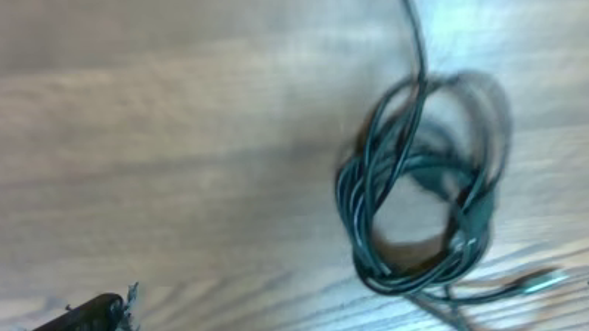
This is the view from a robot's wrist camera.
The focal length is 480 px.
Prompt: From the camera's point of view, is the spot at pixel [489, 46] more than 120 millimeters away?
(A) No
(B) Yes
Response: B

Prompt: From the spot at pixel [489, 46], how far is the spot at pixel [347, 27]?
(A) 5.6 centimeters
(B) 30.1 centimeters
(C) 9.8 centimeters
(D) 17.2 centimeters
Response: C

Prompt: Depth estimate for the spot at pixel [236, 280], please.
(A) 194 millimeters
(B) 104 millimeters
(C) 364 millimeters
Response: C

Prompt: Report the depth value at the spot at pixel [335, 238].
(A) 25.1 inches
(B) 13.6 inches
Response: B

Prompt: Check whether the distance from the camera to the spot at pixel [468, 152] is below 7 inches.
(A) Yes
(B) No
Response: B

